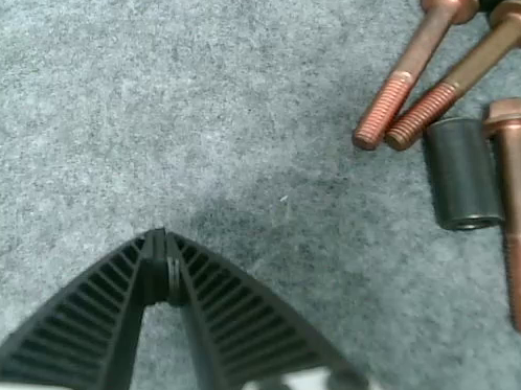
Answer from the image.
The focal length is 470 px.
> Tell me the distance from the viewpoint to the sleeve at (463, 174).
around 15.0 centimetres
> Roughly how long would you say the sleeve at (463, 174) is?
around 3.6 centimetres
